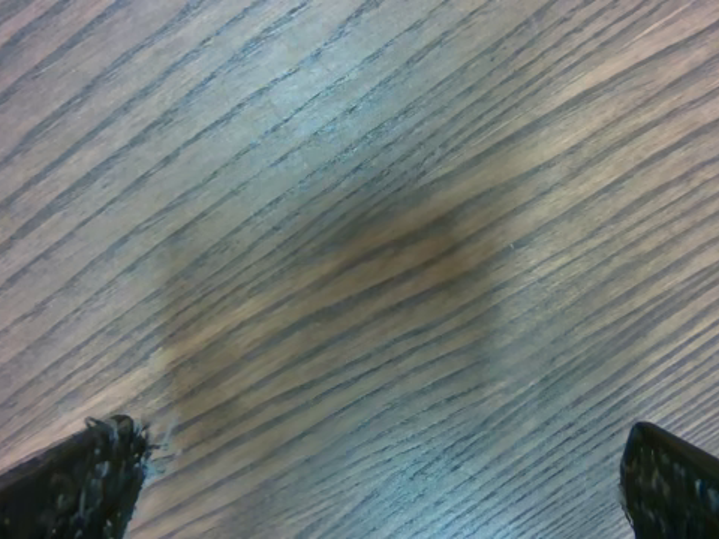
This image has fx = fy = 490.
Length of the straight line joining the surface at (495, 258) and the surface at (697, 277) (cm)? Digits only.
6.5
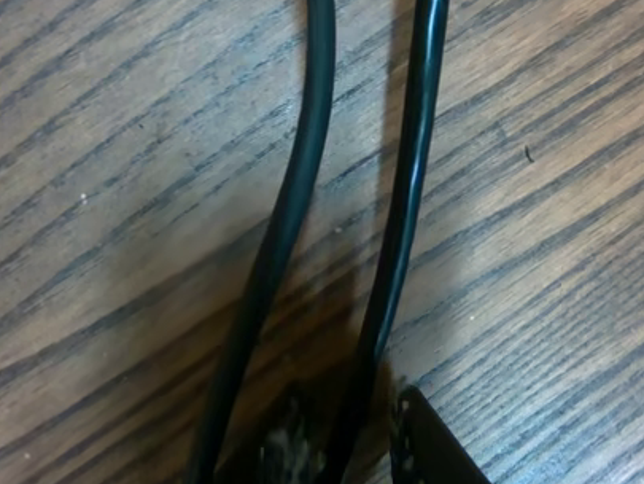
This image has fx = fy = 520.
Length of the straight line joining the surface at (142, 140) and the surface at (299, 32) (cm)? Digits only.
3.6
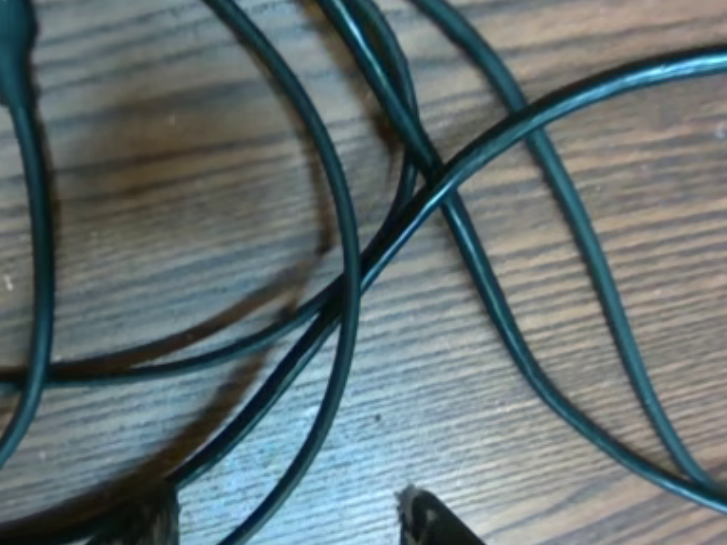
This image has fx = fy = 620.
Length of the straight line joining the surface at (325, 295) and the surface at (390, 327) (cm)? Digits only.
1.9
